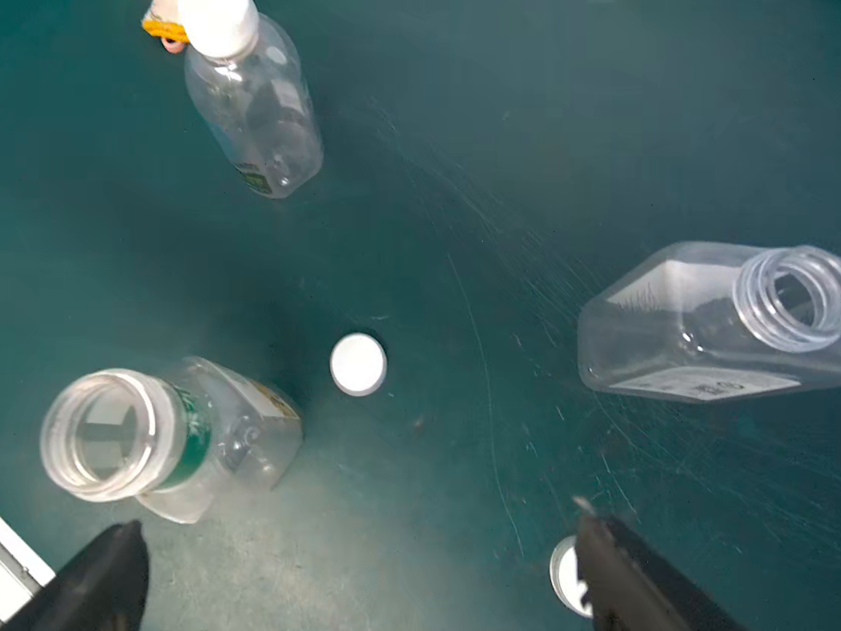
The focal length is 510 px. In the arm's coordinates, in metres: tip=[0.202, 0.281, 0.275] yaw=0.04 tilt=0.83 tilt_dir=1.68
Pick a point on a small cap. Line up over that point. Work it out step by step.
Small cap: at (360, 362)
Going straight down, the gripper lands at: (384, 496)
Error right in the picture ≈ -0.016 m
Error up in the picture ≈ 0.083 m
Picture right, in the arm's axes = (cos(yaw), sin(yaw)) = (cos(0.04), sin(0.04)) = (0.999, 0.040)
Picture up, in the arm's axes = (-sin(yaw), cos(yaw)) = (-0.040, 0.999)
Move = error right × picture right + error up × picture up = -0.016 × (0.999, 0.040) + 0.083 × (-0.040, 0.999) = (-0.019, 0.082) m
Target = tip + move = (0.202, 0.281) + (-0.019, 0.082) = (0.183, 0.363) m
Length of the move = √((-0.019)² + 0.082²) = 0.084 m
Lined up before moving (within 0.02 m)? 0.084 ≥ 0.02, so no
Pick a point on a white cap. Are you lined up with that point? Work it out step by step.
White cap: at (214, 1)
Going straight down, the gripper lands at: (384, 496)
Error right in the picture ≈ -0.083 m
Error up in the picture ≈ 0.231 m
Picture right, in the arm's axes = (cos(yaw), sin(yaw)) = (cos(0.04), sin(0.04)) = (0.999, 0.040)
Picture up, in the arm's axes = (-sin(yaw), cos(yaw)) = (-0.040, 0.999)
Move = error right × picture right + error up × picture up = -0.083 × (0.999, 0.040) + 0.231 × (-0.040, 0.999) = (-0.092, 0.227) m
Target = tip + move = (0.202, 0.281) + (-0.092, 0.227) = (0.110, 0.508) m
Length of the move = √((-0.092)² + 0.227²) = 0.245 m
Lined up (within 0.02 m)? 0.245 ≥ 0.02, so no
